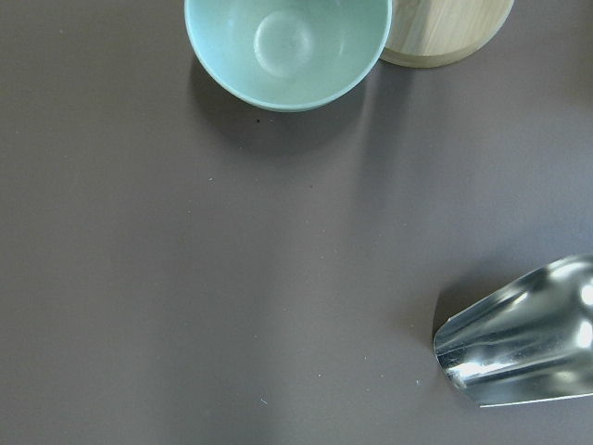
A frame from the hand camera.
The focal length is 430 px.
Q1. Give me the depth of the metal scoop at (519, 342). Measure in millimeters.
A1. Its depth is about 318 mm.

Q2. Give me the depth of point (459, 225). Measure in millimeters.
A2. Approximately 341 mm.

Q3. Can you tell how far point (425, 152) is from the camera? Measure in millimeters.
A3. Close to 342 mm.

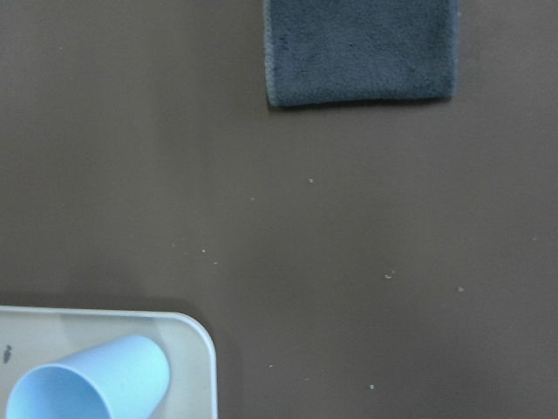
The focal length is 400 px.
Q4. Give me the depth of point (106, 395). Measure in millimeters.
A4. Its depth is about 241 mm.

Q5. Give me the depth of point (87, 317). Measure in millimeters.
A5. Approximately 335 mm.

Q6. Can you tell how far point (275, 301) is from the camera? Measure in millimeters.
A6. Close to 306 mm.

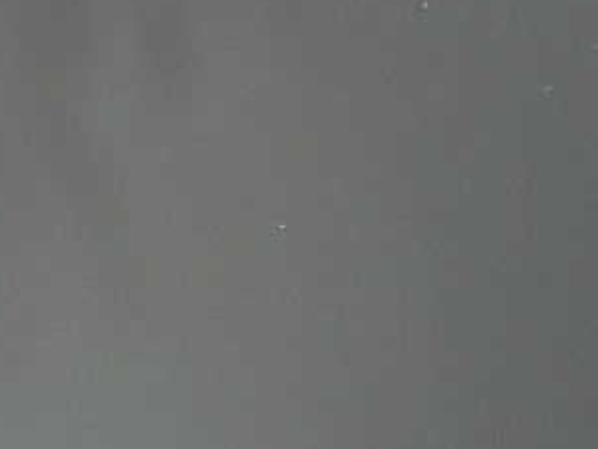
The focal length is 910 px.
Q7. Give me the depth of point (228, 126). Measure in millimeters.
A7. Its depth is about 381 mm.

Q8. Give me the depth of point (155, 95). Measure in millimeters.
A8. Approximately 381 mm.

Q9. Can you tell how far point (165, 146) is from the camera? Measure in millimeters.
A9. Close to 382 mm.

